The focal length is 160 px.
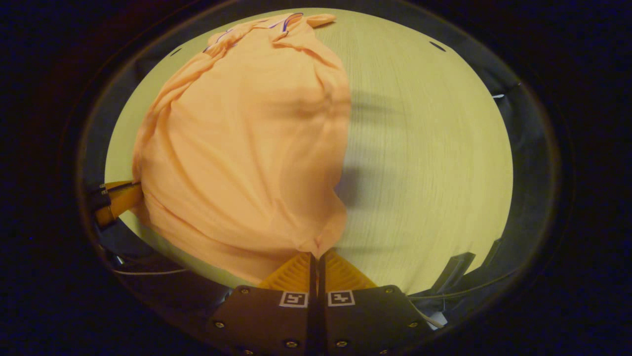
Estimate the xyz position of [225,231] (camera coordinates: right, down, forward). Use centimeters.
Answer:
(-8.8, 5.5, 12.9)

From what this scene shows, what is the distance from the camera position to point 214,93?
4.80 inches

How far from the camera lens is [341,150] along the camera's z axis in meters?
0.130

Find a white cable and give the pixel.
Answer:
(143, 273)

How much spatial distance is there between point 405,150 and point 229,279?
0.873ft

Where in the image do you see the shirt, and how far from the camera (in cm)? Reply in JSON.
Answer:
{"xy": [242, 148], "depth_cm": 12.5}

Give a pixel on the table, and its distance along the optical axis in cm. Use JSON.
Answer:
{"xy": [424, 163], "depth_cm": 12.9}

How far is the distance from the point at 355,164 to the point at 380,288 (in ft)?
0.348

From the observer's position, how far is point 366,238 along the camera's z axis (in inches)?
5.14

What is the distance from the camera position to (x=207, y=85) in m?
0.122

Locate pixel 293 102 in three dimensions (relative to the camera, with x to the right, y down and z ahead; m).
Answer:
(-0.021, -0.081, 0.125)

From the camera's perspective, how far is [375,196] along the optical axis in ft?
0.427

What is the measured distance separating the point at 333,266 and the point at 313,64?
21.5 cm

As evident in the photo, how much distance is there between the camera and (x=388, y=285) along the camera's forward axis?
0.063 meters

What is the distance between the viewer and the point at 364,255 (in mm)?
131

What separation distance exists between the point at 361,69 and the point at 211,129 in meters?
0.178

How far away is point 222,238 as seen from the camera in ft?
0.430
